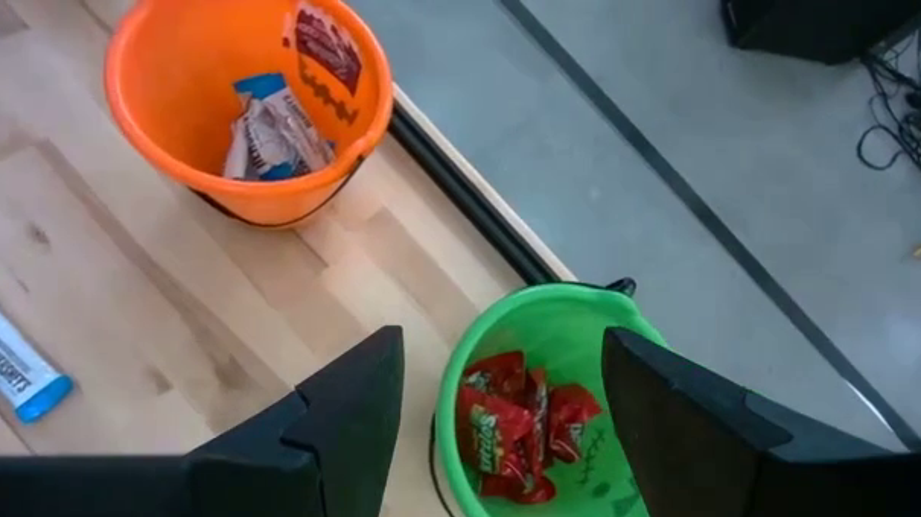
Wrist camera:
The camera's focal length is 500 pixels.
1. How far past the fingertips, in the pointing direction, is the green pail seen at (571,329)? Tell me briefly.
Around 22.8 cm to go.
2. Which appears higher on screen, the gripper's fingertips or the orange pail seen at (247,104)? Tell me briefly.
The orange pail seen at (247,104) is higher in the photo.
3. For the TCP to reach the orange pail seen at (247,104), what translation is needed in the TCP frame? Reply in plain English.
19.4 cm left, 4.0 cm up and 33.3 cm forward in the gripper frame.
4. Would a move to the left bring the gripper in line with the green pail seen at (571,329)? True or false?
False
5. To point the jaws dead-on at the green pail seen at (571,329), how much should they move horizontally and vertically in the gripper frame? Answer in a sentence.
The sideways and vertical offset from the gripper's axis to the green pail seen at (571,329) is 6.3 cm right and 11.2 cm down.
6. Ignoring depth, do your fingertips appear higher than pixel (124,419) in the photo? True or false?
True.
